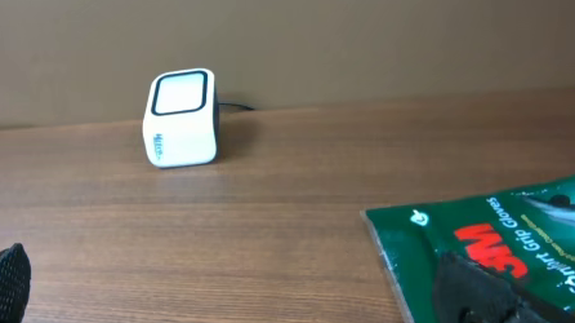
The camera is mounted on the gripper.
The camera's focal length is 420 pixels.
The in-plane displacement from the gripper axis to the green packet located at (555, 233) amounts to 23.9 cm right and 13.6 cm down.
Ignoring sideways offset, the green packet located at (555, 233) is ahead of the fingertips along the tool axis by 17.4 cm.
